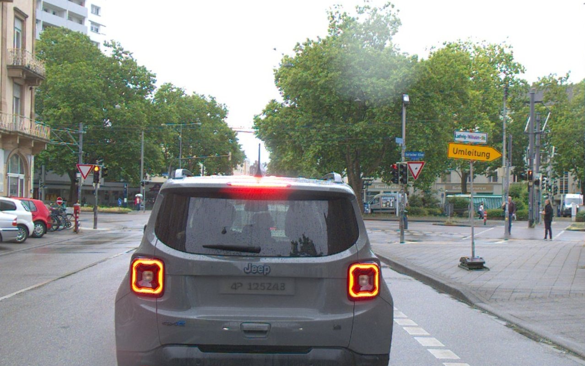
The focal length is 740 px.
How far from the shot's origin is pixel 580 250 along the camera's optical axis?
21.2 meters

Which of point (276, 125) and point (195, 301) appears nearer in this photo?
point (195, 301)

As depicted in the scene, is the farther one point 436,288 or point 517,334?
point 436,288

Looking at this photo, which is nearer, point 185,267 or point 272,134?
point 185,267

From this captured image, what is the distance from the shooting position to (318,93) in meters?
71.2

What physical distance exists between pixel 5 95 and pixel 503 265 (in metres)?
32.3

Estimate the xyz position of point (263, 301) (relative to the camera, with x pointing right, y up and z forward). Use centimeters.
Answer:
(-17, -66, 435)

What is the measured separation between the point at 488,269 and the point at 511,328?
22.5ft

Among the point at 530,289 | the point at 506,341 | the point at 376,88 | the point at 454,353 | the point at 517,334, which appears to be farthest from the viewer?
the point at 376,88

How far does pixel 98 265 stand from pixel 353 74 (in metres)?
56.9

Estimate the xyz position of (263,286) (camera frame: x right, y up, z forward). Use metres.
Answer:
(-0.17, -0.59, 4.38)

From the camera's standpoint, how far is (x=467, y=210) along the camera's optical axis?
75.6 meters

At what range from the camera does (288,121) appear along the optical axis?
242 feet

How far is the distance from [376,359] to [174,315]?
1.23 meters

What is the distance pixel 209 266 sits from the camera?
170 inches

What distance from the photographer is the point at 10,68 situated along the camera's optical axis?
135ft

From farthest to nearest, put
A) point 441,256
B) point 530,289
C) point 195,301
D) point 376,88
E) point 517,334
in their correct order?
point 376,88 → point 441,256 → point 530,289 → point 517,334 → point 195,301

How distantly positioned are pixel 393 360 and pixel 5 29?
40728 mm

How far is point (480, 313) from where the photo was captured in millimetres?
10845

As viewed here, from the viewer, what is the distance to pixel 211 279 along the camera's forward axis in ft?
14.0

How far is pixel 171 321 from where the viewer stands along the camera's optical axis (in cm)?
434

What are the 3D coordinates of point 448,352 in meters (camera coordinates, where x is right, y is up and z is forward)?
(1.65, -1.71, 7.75)

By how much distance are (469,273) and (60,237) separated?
1918 centimetres
